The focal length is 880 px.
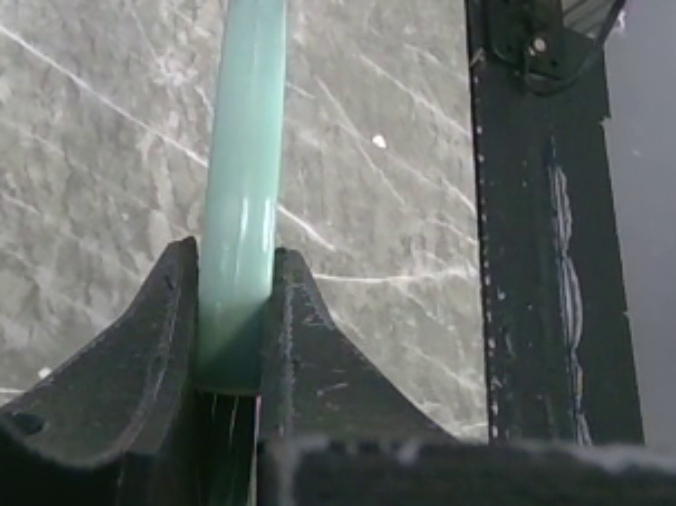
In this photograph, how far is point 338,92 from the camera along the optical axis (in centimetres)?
53.1

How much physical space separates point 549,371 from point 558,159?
149 millimetres

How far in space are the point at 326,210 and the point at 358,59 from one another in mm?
109

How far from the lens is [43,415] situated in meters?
0.08

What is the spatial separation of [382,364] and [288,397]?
1.349 ft

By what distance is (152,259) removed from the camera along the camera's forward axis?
1.444 feet

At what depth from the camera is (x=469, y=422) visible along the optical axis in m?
0.52

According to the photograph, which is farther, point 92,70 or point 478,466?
point 92,70

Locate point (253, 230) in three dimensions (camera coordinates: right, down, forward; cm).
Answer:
(-1.2, -0.3, 12.1)

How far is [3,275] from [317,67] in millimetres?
228

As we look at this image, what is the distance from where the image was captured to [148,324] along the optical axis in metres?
0.11

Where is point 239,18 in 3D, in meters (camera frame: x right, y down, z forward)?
(-0.017, -0.040, 0.145)

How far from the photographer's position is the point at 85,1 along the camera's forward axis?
45.8 cm

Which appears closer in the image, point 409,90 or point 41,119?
point 41,119

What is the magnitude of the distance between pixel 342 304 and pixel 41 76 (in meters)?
0.20

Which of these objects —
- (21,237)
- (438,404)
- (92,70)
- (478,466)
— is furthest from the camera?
(438,404)

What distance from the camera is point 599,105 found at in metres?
0.65

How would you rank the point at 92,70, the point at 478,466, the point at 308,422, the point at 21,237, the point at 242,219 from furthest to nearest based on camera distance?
1. the point at 92,70
2. the point at 21,237
3. the point at 242,219
4. the point at 308,422
5. the point at 478,466

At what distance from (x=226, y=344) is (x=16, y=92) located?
35.3 cm

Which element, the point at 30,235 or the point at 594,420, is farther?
the point at 594,420

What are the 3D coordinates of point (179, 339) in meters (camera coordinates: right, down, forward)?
(-0.019, 0.010, 0.104)

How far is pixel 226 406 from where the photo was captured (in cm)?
12.4

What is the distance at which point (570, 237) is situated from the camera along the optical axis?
59.3cm
